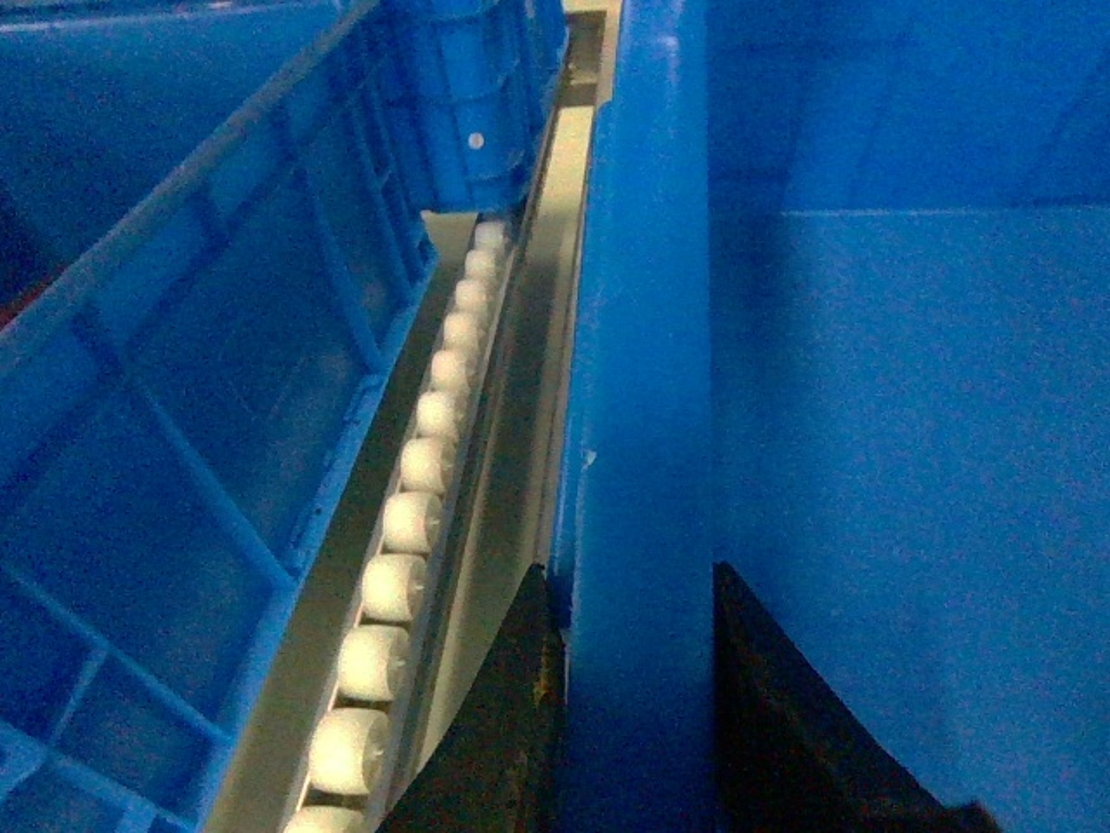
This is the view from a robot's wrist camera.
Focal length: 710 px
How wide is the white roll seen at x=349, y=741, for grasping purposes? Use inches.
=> ~1.1 in.
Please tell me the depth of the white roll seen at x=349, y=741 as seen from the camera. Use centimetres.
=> ~27.1 cm.
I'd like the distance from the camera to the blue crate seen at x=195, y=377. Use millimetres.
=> ~243 mm.
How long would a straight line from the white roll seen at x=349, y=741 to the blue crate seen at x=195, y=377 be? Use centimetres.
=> ~14.9 cm.
